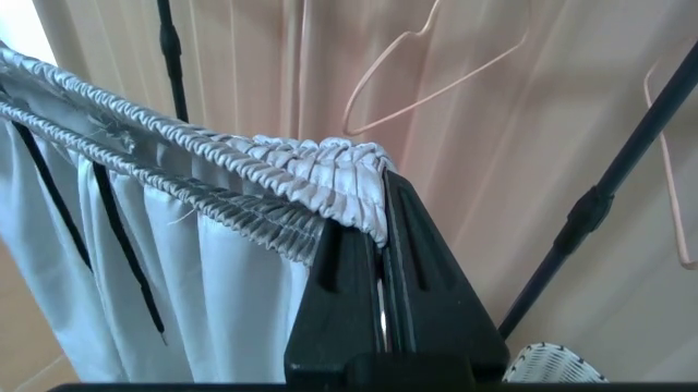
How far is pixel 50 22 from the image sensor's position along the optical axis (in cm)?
109.6

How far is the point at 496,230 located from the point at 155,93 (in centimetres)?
103.7

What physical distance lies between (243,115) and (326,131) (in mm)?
249

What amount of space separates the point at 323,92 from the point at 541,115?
439mm

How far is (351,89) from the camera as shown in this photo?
779mm

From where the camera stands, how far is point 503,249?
0.836 meters

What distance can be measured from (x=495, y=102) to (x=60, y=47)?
1364mm

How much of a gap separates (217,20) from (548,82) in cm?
71.5

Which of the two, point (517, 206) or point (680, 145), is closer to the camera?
point (680, 145)

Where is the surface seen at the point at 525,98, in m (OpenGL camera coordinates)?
(0.314, 0.174, -0.624)

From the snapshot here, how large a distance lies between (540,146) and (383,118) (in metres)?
0.310

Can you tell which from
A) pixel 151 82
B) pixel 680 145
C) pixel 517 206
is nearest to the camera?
pixel 680 145

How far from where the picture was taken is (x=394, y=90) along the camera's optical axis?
712mm

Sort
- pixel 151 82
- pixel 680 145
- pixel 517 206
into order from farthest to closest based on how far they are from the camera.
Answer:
1. pixel 151 82
2. pixel 517 206
3. pixel 680 145

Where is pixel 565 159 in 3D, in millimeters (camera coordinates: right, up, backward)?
(404, 69, -653)

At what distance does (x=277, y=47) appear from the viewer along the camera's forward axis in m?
0.799

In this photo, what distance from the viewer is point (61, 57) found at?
46.84 inches

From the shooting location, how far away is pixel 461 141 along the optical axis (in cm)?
72.6

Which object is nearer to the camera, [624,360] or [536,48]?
[536,48]

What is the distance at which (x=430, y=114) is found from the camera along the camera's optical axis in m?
0.726

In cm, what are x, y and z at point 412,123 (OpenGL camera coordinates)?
(13.8, 15.5, -75.2)

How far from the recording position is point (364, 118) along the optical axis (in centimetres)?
78.7
